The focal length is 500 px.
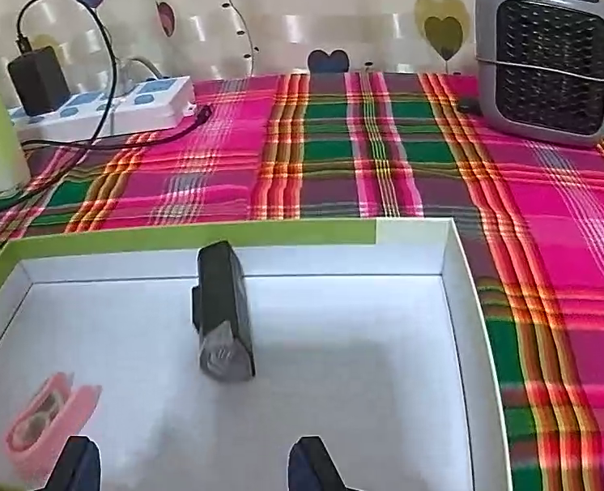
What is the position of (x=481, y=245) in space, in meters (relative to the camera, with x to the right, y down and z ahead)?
(0.103, -0.003, 0.272)

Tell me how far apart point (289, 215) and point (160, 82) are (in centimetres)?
25.4

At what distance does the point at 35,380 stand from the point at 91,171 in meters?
0.219

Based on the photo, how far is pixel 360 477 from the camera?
170 millimetres

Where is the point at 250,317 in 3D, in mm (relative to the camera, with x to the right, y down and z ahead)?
(-25, 34, 237)

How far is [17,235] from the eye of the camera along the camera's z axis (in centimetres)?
31.9

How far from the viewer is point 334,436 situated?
0.604 feet

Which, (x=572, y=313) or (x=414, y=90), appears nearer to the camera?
(x=572, y=313)

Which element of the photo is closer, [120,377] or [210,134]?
[120,377]

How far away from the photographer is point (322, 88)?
477 millimetres

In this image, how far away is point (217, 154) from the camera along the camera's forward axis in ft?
1.239

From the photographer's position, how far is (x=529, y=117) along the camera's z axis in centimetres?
35.9

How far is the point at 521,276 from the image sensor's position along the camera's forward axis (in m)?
0.250

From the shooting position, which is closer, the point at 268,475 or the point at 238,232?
the point at 268,475

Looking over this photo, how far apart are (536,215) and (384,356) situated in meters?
0.157

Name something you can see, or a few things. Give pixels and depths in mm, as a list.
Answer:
- grey heater (546,53): 328 mm
- white power strip (123,106): 429 mm

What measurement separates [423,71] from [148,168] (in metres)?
0.339

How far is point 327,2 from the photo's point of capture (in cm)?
49.5
